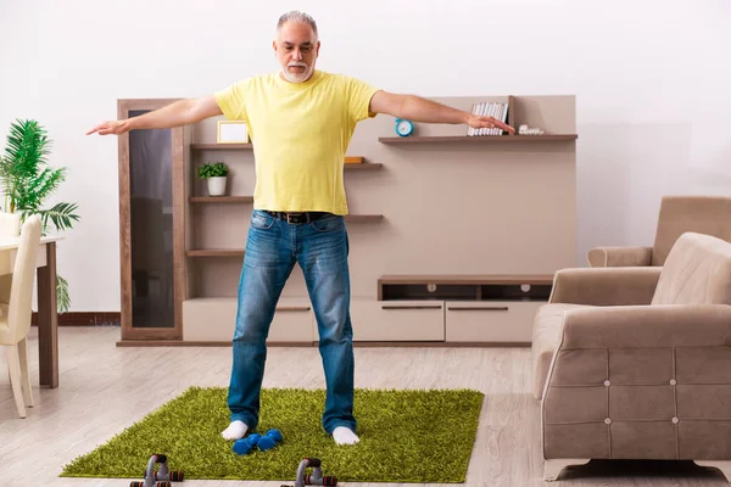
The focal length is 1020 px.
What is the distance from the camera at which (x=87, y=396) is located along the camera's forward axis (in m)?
4.90

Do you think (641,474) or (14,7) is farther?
(14,7)

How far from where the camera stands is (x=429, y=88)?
22.9 ft

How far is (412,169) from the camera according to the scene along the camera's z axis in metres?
6.56

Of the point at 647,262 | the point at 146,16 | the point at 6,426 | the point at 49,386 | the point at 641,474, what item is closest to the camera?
the point at 641,474

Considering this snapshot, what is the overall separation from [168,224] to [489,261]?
2.06 m

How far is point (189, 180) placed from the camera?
6.65 metres

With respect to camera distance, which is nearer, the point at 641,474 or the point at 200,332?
the point at 641,474

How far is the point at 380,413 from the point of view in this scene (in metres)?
4.32

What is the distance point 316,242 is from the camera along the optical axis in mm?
3713

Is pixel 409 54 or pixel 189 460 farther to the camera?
pixel 409 54

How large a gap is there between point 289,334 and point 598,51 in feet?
9.14

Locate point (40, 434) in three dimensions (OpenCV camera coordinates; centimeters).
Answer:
(-131, 77, 412)

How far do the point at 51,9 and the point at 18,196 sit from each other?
1.45 m

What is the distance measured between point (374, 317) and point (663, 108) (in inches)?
94.1

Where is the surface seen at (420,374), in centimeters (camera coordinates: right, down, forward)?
(29, 69, 540)

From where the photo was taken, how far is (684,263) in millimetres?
3926

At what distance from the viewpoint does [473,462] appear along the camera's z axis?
142 inches

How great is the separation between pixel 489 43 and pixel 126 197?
2621 mm

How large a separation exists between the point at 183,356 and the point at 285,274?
8.23 feet

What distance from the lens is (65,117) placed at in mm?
7297

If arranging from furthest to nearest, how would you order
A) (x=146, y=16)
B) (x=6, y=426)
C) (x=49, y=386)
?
(x=146, y=16)
(x=49, y=386)
(x=6, y=426)

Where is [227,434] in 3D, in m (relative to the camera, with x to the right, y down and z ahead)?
(-0.52, 0.72, 3.84)
